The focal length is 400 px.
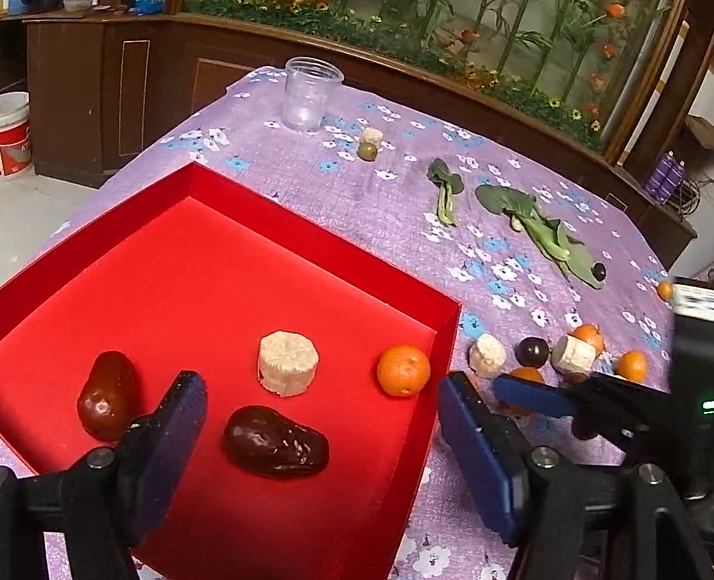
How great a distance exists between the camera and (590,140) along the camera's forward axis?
4.358ft

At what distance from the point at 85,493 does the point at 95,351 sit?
155 millimetres

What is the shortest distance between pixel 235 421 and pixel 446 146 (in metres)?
0.575

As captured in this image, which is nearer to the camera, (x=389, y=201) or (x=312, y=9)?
(x=389, y=201)

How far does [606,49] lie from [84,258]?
1.745m

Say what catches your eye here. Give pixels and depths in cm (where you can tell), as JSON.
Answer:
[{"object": "pale cut cylinder", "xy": [288, 364], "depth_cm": 20.0}, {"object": "small green fruit", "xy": [367, 150], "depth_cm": 46.3}, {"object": "orange", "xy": [402, 369], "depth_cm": 22.7}, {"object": "clear plastic cup", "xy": [312, 94]}, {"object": "red tray", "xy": [222, 289], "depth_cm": 24.7}]

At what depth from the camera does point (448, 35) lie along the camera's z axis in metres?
1.163

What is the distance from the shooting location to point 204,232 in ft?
0.906

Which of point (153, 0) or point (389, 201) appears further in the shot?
point (153, 0)

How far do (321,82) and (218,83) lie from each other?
102.8cm

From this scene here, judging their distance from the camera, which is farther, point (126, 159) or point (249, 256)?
point (126, 159)

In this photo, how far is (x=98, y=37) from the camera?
918 mm

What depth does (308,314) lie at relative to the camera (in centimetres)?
26.3

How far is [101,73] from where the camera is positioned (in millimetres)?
1019

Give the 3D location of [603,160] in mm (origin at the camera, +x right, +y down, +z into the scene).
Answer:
(1034, -513, 1336)

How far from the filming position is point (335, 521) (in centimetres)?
17.3

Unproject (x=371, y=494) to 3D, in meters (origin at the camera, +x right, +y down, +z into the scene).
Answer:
(0.009, 0.109, 0.190)

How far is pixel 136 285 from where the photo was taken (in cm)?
22.1
